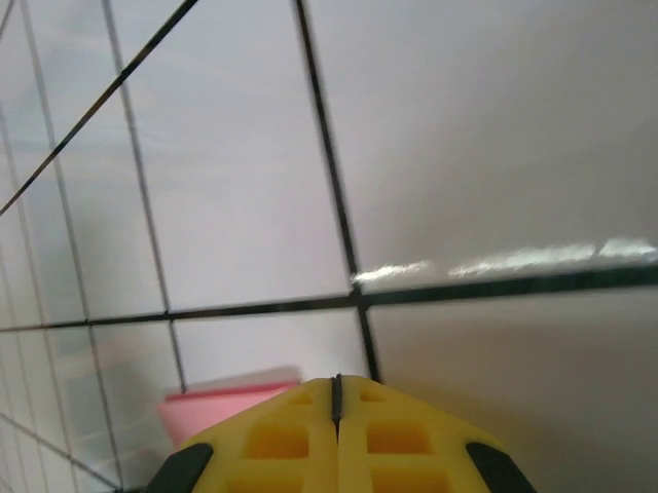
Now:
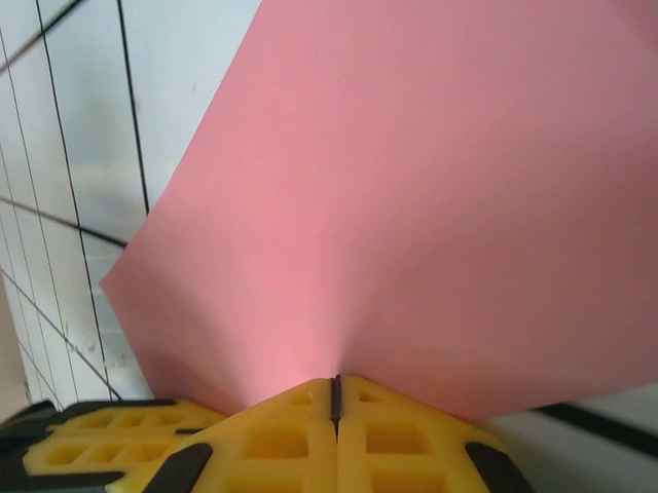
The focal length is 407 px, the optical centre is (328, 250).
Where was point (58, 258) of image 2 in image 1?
[53, 477]
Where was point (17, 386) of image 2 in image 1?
out of view
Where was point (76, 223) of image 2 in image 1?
[68, 454]
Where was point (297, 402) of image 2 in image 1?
on the gripper
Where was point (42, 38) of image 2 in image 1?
[44, 329]
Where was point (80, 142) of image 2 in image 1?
[70, 402]
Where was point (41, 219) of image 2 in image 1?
[39, 443]
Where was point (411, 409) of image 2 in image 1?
on the gripper
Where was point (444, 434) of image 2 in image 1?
on the gripper
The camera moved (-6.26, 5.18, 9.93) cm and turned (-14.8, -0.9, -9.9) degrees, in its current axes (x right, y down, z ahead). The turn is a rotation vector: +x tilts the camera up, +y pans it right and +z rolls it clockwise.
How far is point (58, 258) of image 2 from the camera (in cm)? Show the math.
Same point in image 1: (53, 477)
Lens distortion: small
Without the rotation = (53, 477) rotated by (14.8, 0.9, 9.9) degrees = (62, 310)
Parallax in y = 310 - 258 = 52 px
Pixels from centre = 310 - 250 = 60 px
Depth = (focal length · move down - pixels from centre · move ahead) / parallax = (407 · 5.18 - 60 · 9.93) / 52 = (2108.26 - 595.8) / 52 = 1512.46 / 52 = 29.1 cm
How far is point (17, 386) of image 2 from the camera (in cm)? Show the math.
Same point in image 1: out of view, so can't triangulate
Estimated depth ≈ 59.3 cm
